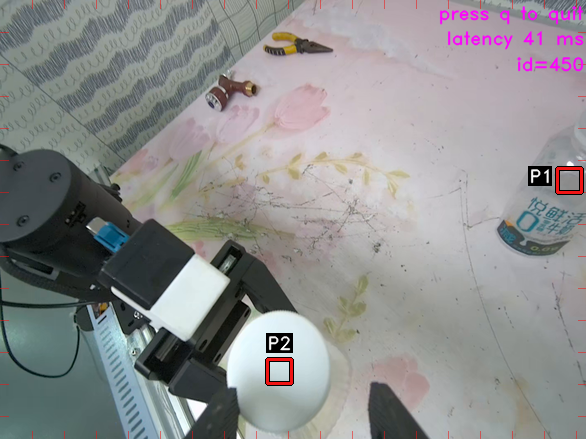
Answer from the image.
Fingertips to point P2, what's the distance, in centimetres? 1.3
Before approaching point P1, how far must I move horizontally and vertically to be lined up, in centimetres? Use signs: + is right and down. [+21.1, -3.0]
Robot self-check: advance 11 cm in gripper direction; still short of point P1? yep
